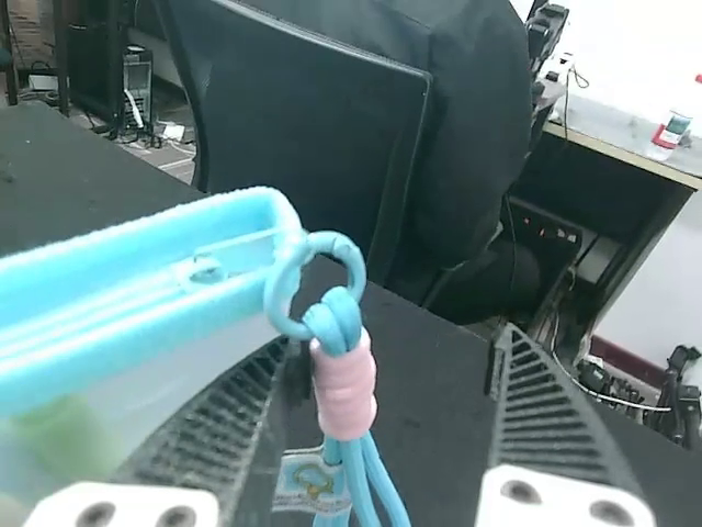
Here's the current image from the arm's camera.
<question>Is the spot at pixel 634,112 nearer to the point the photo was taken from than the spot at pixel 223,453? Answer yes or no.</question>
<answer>No</answer>
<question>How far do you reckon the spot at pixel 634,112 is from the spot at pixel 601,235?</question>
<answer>1.2 ft</answer>
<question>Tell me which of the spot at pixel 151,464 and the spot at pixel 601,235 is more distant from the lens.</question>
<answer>The spot at pixel 601,235</answer>
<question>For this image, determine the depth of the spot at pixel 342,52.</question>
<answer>1.9 ft</answer>
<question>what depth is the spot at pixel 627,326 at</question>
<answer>4.9 ft</answer>
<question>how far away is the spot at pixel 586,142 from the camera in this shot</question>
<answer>4.0 ft</answer>
